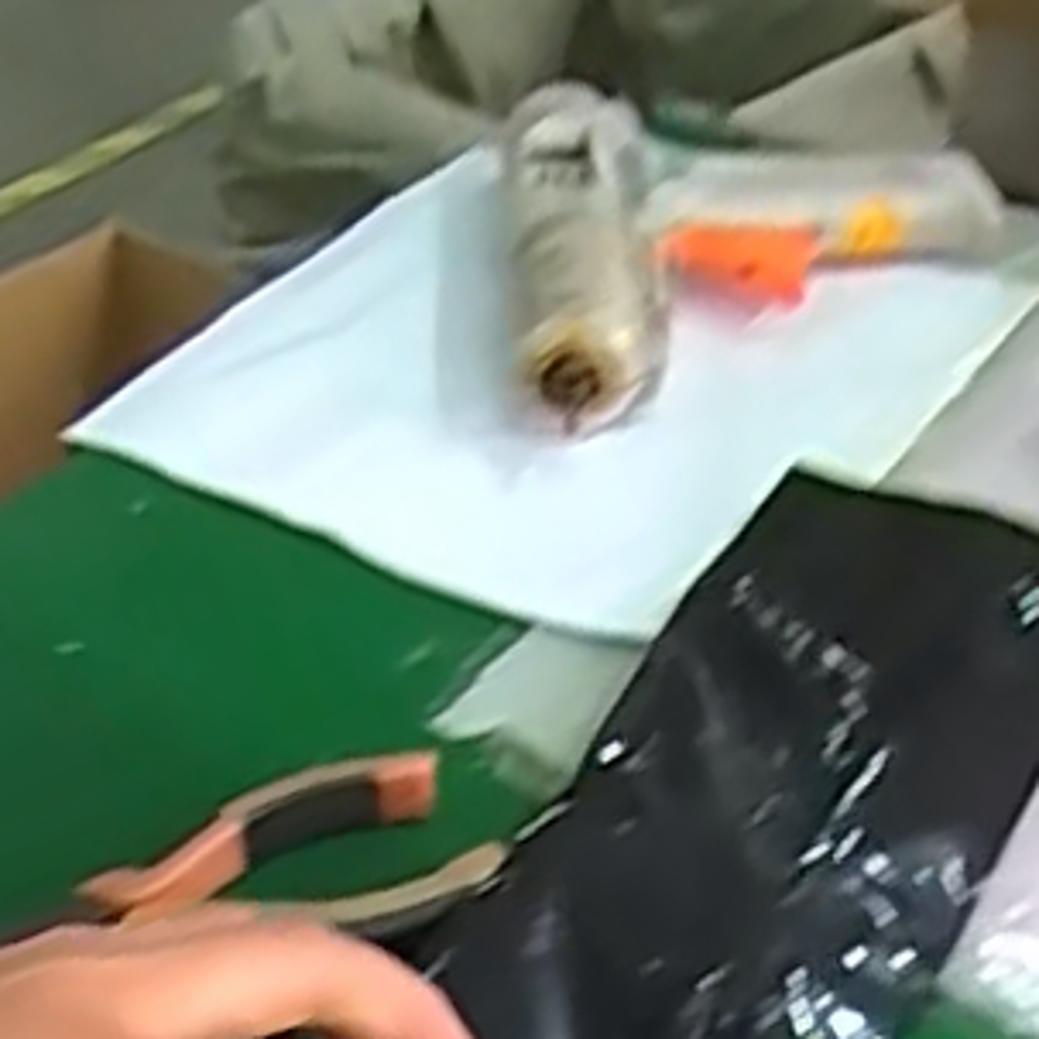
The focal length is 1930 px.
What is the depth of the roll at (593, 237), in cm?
63.1
